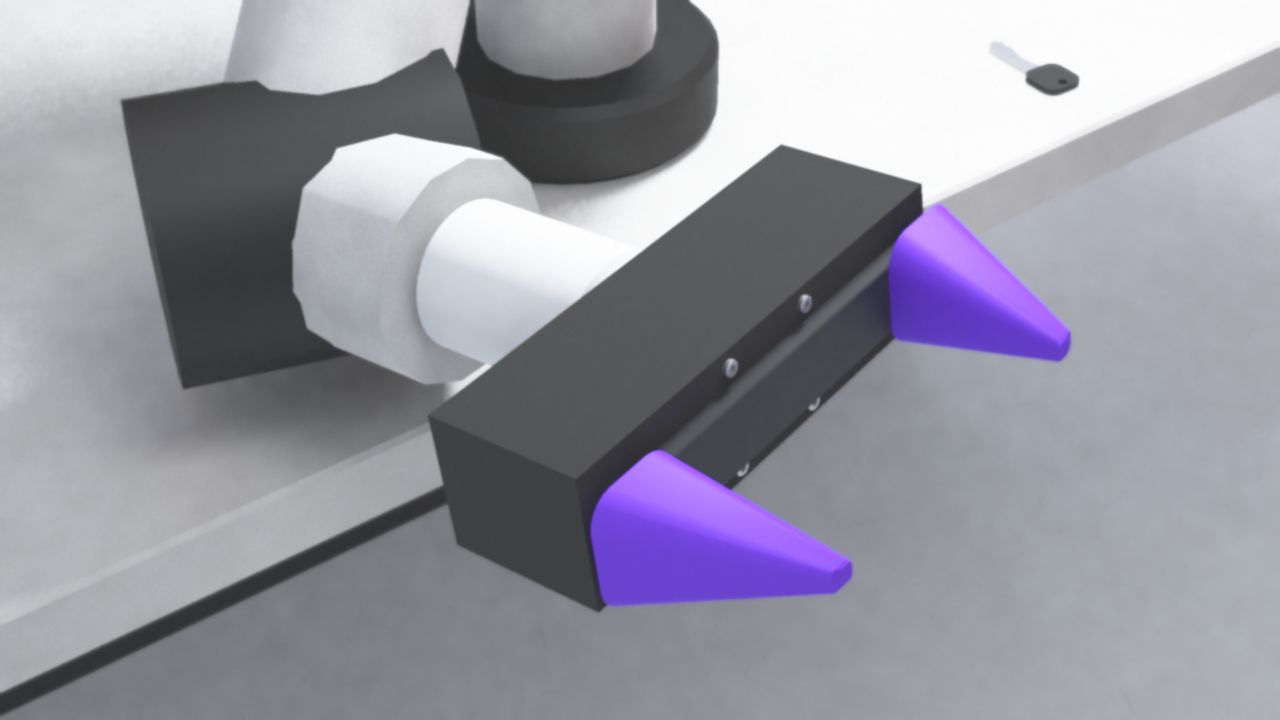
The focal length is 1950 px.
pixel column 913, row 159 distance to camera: 30.8 in
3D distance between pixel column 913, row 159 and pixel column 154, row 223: 12.9 in
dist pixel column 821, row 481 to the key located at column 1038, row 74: 39.2 in
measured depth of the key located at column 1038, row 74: 32.6 in
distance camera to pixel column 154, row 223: 22.7 in
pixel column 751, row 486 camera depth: 70.5 in
